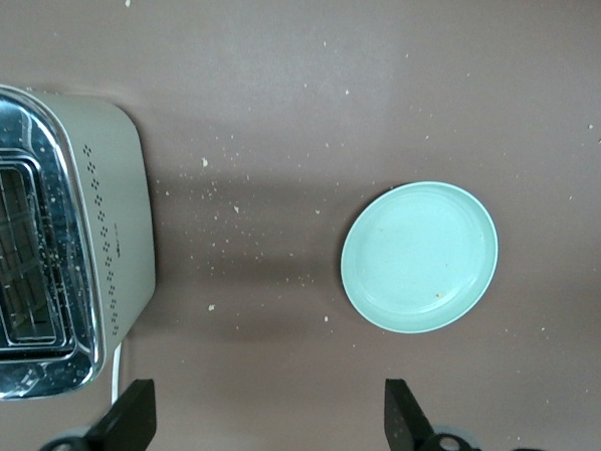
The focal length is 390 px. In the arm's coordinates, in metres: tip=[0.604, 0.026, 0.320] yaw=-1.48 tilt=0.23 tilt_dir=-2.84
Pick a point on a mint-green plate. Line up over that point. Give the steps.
Mint-green plate: pixel (420, 251)
Where the gripper would land: (273, 208)
Offset right in the image ≈ 0.185 m
Offset up in the image ≈ -0.061 m
Image right, in the arm's axes = (cos(yaw), sin(yaw)) = (cos(-1.48), sin(-1.48)) = (0.091, -0.996)
Image up, in the arm's axes = (-sin(yaw), cos(yaw)) = (0.996, 0.091)
Move = offset right · image right + offset up · image up = 0.185 · (0.091, -0.996) + (-0.061) · (0.996, 0.091) = (-0.044, -0.190) m
Goal = tip + move = (0.604, 0.026) + (-0.044, -0.190) = (0.560, -0.164) m
Length of the move = √((-0.044)² + (-0.190)²) = 0.195 m
Lined up before moving (within 0.02 m)? 0.195 ≥ 0.02, so no
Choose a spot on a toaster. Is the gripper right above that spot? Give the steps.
Toaster: pixel (63, 243)
Where the gripper would land: (273, 208)
Offset right in the image ≈ -0.154 m
Offset up in the image ≈ 0.023 m, after correcting for the viewing angle (in raw pixels, the point is below the landing spot)
Image right, in the arm's axes = (cos(yaw), sin(yaw)) = (cos(-1.48), sin(-1.48)) = (0.091, -0.996)
Image up, in the arm's axes = (-sin(yaw), cos(yaw)) = (0.996, 0.091)
Move = offset right · image right + offset up · image up = -0.154 · (0.091, -0.996) + 0.023 · (0.996, 0.091) = (0.009, 0.155) m
Goal = tip + move = (0.604, 0.026) + (0.009, 0.155) = (0.613, 0.181) m
Length of the move = √(0.009² + 0.155²) = 0.155 m
Lined up (within 0.02 m)? 0.155 ≥ 0.02, so no
